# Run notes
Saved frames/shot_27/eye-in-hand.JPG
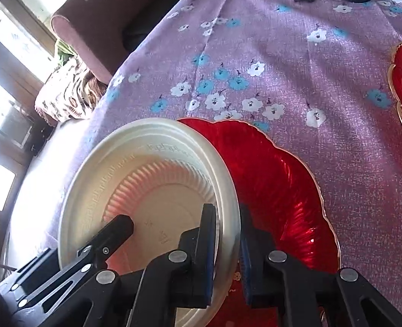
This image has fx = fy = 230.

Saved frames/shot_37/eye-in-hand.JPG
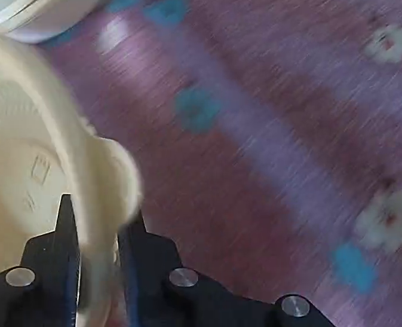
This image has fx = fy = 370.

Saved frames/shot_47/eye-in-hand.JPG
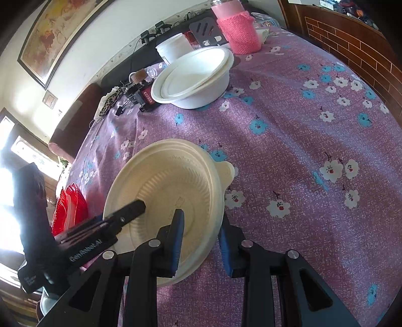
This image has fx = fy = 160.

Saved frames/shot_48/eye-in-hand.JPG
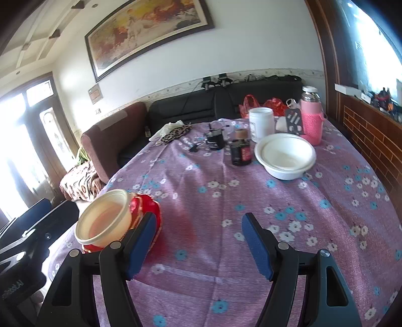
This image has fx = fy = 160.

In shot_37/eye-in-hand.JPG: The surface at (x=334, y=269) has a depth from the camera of 131 millimetres.
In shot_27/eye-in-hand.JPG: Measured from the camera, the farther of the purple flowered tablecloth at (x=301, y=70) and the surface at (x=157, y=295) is the purple flowered tablecloth at (x=301, y=70).
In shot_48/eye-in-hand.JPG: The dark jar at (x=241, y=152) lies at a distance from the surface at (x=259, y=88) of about 1259 millimetres.
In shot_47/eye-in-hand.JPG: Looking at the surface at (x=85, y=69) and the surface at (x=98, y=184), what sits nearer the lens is the surface at (x=98, y=184).
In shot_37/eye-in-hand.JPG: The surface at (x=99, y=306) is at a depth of 97 millimetres.
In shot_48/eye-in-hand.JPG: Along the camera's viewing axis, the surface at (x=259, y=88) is 1251 millimetres out.
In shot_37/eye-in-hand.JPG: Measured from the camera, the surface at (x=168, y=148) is 163 millimetres away.
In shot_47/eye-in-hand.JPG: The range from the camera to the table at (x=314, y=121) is 138 millimetres.
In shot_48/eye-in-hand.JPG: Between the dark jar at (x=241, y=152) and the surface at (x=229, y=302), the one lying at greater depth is the dark jar at (x=241, y=152).
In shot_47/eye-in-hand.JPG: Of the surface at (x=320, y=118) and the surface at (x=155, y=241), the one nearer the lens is the surface at (x=155, y=241).
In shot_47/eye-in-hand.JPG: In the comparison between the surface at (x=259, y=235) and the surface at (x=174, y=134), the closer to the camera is the surface at (x=259, y=235).
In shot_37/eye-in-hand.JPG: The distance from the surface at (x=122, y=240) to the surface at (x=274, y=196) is 71 millimetres.
